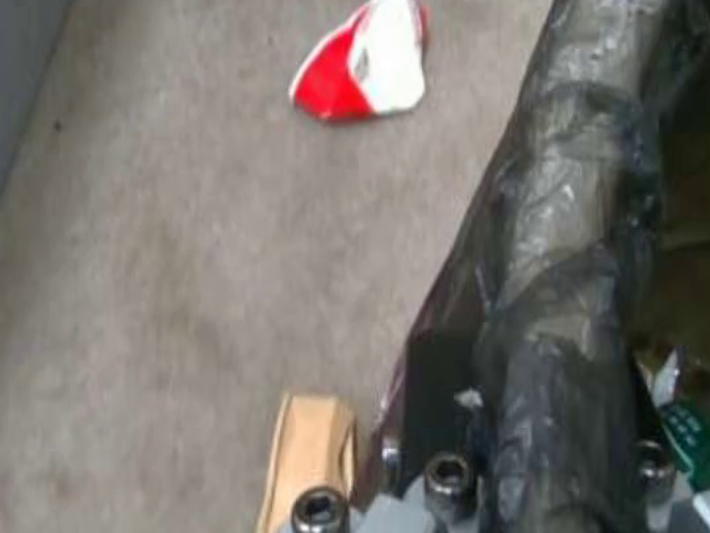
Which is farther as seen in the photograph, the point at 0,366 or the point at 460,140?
the point at 460,140

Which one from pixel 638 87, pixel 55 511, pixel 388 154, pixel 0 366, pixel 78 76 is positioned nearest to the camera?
pixel 638 87

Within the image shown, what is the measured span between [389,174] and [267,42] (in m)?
0.204

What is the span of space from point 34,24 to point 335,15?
0.312m

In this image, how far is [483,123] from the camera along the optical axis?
2.162 feet

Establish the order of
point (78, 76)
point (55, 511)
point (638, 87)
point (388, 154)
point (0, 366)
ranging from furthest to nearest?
point (78, 76), point (388, 154), point (0, 366), point (55, 511), point (638, 87)

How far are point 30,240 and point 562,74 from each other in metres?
0.622

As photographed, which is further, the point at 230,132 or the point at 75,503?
the point at 230,132

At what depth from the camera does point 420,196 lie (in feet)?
2.040

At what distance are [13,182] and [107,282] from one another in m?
0.147

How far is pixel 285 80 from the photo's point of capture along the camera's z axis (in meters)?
0.711

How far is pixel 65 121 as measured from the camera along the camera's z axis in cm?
70.8

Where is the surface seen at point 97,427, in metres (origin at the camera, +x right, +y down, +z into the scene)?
(-0.208, 0.099, 0.543)

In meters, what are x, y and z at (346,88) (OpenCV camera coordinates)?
(-0.006, -0.132, 0.657)

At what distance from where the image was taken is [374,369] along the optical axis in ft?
1.783

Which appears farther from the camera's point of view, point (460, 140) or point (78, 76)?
point (78, 76)

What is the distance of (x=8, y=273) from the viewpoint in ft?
2.042

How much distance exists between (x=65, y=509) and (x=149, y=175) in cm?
25.8

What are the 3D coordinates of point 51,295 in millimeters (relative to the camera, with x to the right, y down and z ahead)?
(-270, 21, 607)

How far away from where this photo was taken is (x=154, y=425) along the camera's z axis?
0.540m

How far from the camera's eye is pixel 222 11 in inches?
30.41

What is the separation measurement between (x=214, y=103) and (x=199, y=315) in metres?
0.201

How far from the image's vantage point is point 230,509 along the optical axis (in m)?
0.501
